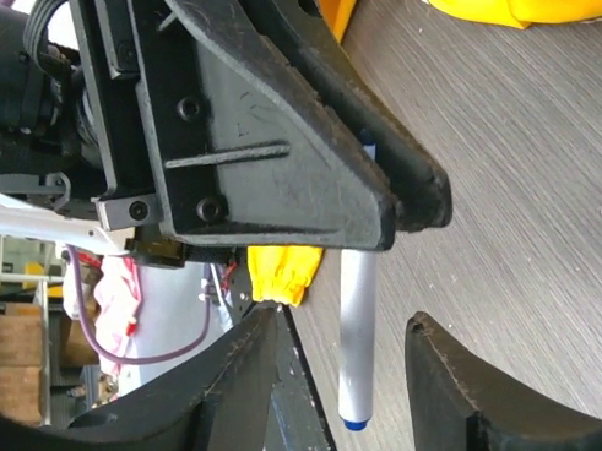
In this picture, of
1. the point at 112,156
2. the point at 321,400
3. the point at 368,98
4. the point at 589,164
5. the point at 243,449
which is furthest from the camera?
the point at 321,400

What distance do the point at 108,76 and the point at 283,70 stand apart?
63 millimetres

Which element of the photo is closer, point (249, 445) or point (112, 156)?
point (249, 445)

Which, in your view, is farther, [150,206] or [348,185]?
[150,206]

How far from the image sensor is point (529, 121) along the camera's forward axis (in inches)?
13.16

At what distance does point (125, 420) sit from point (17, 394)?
421.8cm

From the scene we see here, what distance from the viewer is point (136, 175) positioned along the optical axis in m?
0.17

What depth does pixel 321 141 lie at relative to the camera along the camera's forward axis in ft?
0.40

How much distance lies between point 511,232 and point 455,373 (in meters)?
0.27

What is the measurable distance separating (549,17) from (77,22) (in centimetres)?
25.4

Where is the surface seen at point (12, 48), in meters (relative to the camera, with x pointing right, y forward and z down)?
(-0.106, 0.210, -0.066)

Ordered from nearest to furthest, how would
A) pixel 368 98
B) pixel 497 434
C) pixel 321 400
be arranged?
pixel 497 434, pixel 368 98, pixel 321 400

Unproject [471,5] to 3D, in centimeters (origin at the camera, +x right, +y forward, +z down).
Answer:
(11.9, 36.8, -15.3)

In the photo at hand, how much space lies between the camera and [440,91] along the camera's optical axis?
1.331 feet

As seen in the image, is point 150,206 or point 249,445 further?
point 150,206

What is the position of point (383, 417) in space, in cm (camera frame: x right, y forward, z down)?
(6.6, 41.4, 15.4)

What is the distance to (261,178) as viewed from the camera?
14.7 centimetres

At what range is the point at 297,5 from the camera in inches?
6.08

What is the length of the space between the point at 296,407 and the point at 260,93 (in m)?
0.44

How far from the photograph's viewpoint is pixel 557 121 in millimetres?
317

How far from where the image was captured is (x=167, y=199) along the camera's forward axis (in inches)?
6.33

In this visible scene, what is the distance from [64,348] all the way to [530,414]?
4.56 m

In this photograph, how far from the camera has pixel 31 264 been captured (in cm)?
459.1
